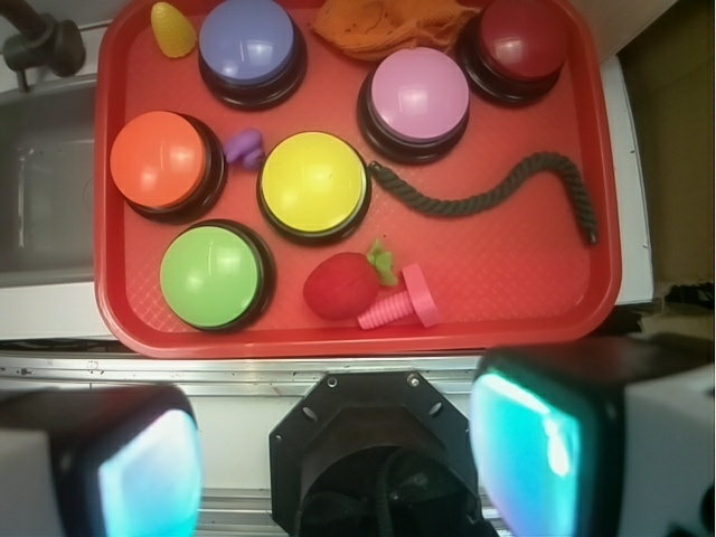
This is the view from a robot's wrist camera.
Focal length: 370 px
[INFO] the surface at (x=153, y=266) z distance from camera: 29.3 centimeters.
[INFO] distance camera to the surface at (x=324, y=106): 29.7 centimeters.
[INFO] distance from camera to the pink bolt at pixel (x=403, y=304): 26.8 centimeters.
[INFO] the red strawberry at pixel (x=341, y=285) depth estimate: 25.5 centimeters.
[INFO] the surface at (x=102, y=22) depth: 30.7 centimeters.
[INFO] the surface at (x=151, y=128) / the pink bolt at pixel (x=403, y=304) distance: 22.8 centimeters.
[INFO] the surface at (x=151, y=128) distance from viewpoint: 26.8 centimeters.
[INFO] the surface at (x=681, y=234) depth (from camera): 27.7 centimeters.
